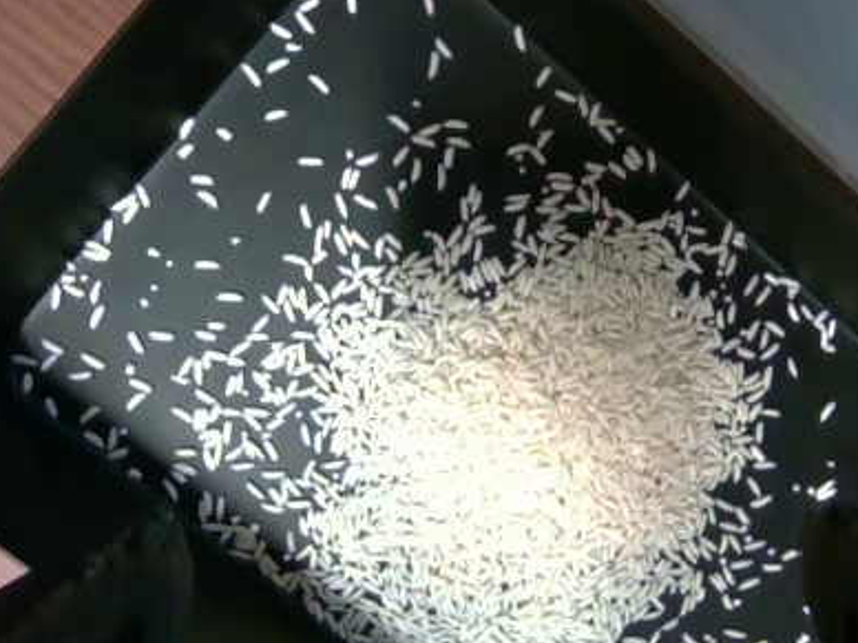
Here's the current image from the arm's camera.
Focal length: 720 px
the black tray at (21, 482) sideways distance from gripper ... left: 0.12 metres
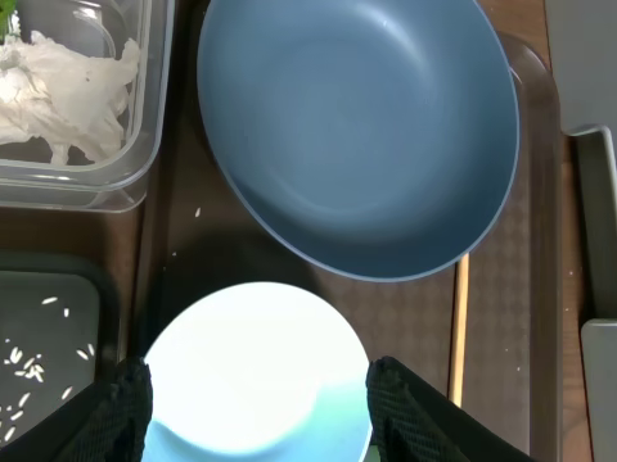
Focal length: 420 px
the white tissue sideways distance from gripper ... left: 0.10 metres
